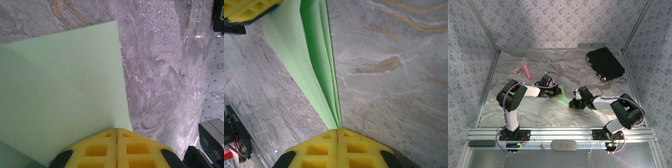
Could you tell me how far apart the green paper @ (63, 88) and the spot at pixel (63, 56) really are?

13 mm

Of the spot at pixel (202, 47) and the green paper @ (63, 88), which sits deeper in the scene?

the spot at pixel (202, 47)

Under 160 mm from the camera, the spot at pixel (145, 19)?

yes

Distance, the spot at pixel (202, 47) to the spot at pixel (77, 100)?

300 mm

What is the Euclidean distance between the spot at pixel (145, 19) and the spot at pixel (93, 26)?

50 mm

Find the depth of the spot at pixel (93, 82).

72 mm

